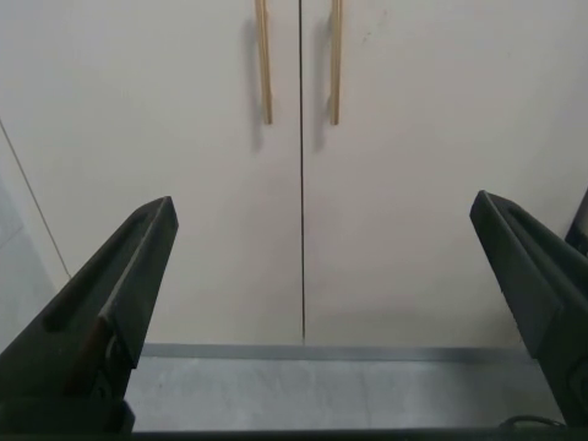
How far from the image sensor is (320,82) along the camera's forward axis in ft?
1.61

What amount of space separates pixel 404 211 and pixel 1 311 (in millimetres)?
621

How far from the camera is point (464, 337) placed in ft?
2.43

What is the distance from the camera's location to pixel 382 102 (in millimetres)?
502

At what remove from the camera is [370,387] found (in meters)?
0.79

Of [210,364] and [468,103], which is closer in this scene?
[468,103]

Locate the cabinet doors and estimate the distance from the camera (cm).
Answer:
(300, 159), 55.2 cm

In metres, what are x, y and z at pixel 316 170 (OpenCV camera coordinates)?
(0.033, -0.069, 0.559)

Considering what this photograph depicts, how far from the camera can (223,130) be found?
529 millimetres

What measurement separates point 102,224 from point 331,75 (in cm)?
41.1

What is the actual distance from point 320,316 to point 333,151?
32.4cm

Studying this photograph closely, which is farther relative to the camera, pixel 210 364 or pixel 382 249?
pixel 210 364

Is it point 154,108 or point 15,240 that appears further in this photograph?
point 15,240

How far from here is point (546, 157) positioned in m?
0.54

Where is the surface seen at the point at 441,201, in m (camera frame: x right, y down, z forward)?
(0.217, -0.028, 0.580)

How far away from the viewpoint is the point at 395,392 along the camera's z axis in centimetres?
78.1

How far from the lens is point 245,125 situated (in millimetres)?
525

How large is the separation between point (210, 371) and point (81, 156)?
504mm
